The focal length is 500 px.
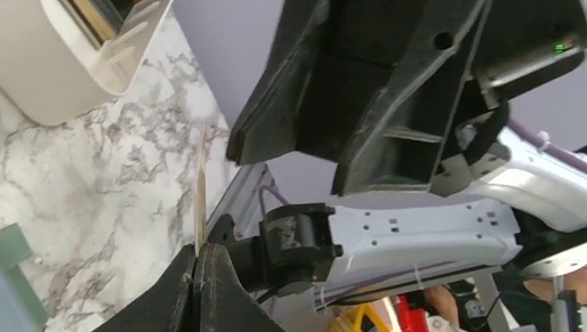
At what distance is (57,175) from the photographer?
1.258 feet

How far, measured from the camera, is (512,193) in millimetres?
440

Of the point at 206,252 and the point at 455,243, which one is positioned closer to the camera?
the point at 206,252

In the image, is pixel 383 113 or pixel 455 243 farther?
pixel 455 243

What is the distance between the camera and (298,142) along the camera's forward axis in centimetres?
25.4

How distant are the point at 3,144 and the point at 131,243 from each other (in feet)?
0.500

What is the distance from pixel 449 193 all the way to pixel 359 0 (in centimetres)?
18.0

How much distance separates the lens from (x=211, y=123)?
722mm

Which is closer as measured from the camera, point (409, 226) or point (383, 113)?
point (383, 113)

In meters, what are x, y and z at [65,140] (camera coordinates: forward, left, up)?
(0.407, 0.197, 0.022)

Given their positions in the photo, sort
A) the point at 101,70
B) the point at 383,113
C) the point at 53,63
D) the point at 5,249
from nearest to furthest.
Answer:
the point at 383,113 < the point at 5,249 < the point at 53,63 < the point at 101,70

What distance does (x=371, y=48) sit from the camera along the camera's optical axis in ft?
0.797

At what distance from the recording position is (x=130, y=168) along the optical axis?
488 mm

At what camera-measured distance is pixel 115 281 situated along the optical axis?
0.409 metres

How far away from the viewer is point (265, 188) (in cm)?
83.2

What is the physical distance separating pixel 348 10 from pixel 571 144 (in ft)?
2.126

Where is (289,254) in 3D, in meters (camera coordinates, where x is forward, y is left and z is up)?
(0.500, 0.005, -0.090)

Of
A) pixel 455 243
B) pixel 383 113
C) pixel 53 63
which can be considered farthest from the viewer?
pixel 455 243

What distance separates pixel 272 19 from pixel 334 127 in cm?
53.9

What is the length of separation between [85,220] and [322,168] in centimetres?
49.1

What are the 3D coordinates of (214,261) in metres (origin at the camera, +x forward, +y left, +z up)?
(0.122, 0.020, -0.024)

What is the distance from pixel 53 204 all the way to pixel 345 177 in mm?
288

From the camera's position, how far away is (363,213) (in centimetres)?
53.4
